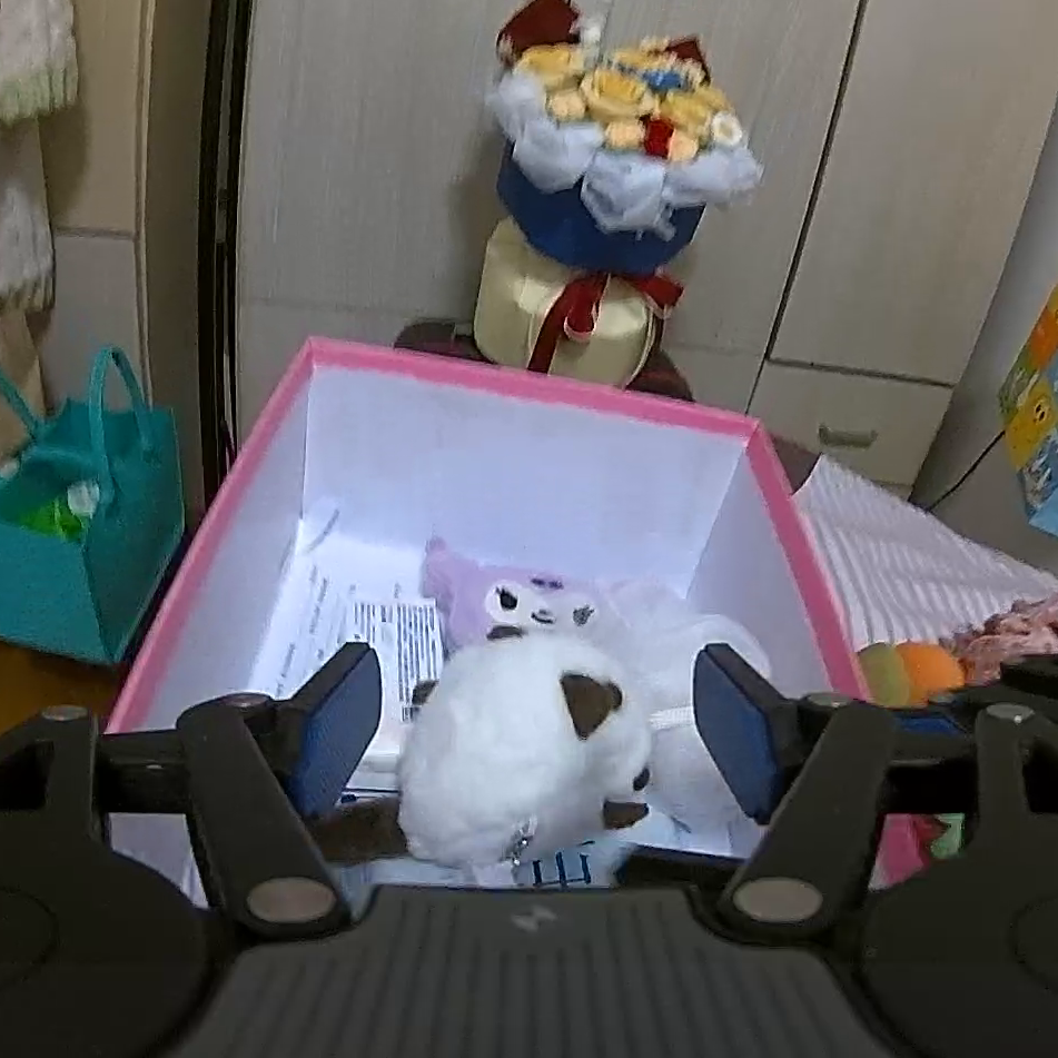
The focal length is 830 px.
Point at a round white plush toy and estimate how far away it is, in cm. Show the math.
Location: (529, 731)
Edge pixels: (398, 774), (646, 716)
Apparent span = √((646 − 398)² + (774 − 716)²) = 255 px
Physical span ≈ 7.8 cm
Distance = focal length × physical span ÷ apparent span = 830 × 7.8 ÷ 255 = 25.4 cm
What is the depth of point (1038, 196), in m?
1.012
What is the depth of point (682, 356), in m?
1.097
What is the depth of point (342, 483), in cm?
38.4
